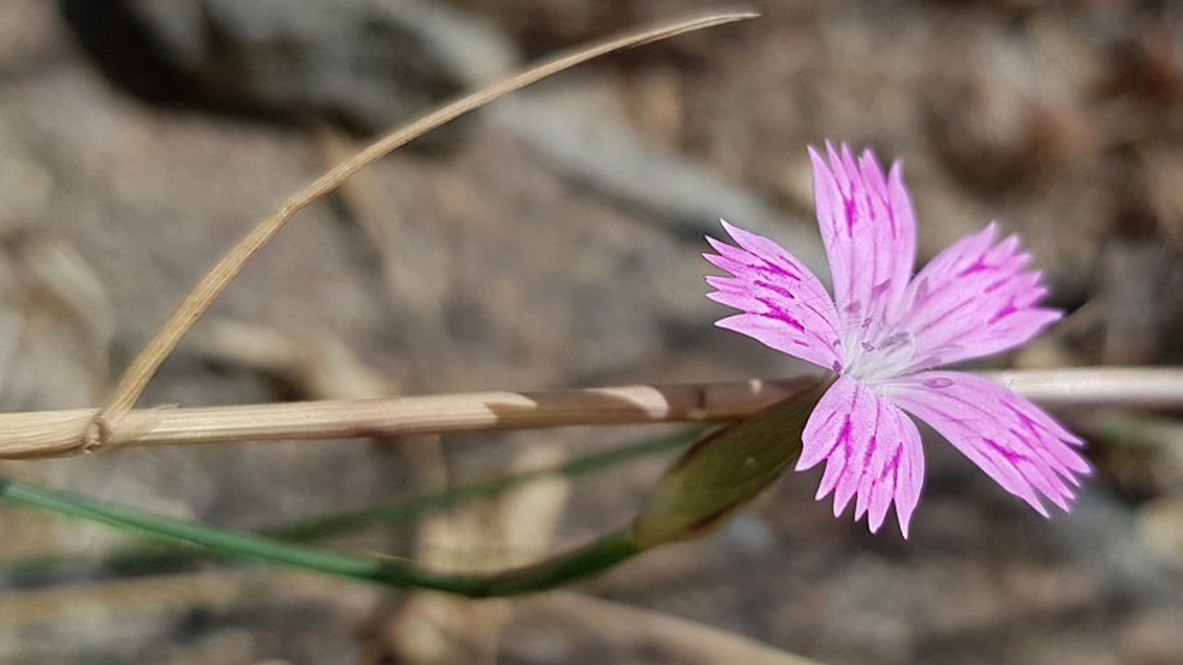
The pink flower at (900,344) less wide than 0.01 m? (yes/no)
no

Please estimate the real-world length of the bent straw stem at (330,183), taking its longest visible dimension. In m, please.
0.037 m

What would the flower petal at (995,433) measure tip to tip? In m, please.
0.011 m

